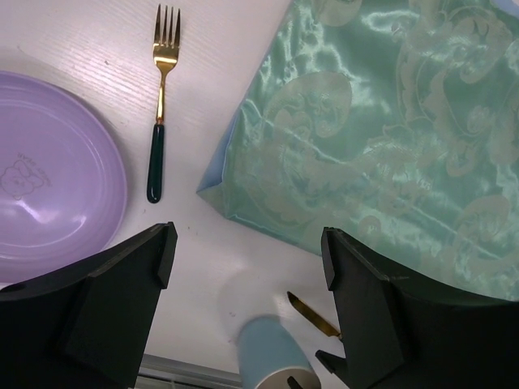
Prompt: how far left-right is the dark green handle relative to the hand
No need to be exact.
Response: left: 10 cm

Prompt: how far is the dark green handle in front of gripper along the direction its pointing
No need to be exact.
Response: about 17 cm

